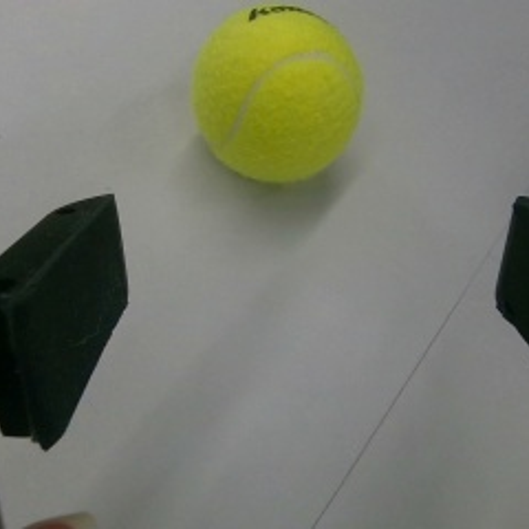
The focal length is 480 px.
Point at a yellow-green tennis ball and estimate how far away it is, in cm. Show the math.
Position in the image: (276, 91)
Edges: (192, 94), (362, 94)
Size in the image = 362 - 192 = 170 px
Physical size ~ 6.2 cm
Distance = focal length * physical size / size in the image = 480 * 6.2 / 170 = 17.5 cm
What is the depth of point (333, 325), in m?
0.186
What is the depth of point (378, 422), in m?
0.173
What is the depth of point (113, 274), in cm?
9.7
